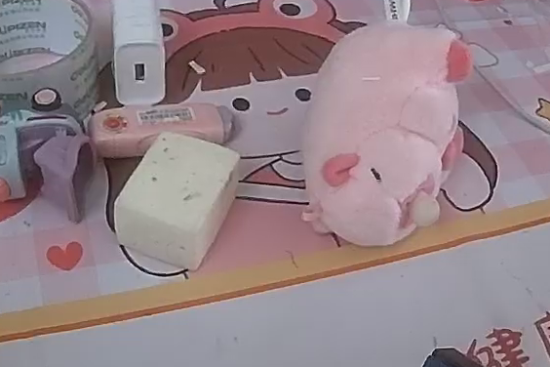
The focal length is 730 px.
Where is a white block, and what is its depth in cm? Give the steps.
Position in the image: (169, 213)
Edges: (149, 256), (200, 140)
Apparent size = √((200 − 149)² + (256 − 140)²) = 127 px
Physical size ≈ 5.9 cm
Distance from the camera = focal length × physical size / apparent size = 730 × 5.9 / 127 = 33.9 cm
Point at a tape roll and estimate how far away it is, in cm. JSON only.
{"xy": [12, 45], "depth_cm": 43.2}
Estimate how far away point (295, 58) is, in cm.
43.9
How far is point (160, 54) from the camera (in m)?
0.383
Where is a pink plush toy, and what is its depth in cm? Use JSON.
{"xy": [380, 134], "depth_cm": 31.3}
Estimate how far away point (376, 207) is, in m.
0.307
